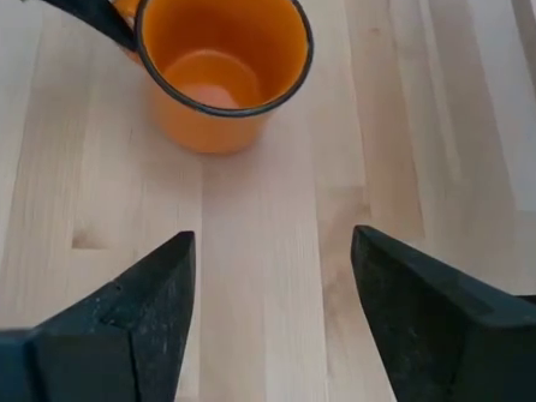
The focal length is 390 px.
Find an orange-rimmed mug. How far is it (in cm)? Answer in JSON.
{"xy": [222, 30], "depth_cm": 30.1}
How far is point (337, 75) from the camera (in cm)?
36.4
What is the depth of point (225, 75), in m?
0.323
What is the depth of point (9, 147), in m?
0.296
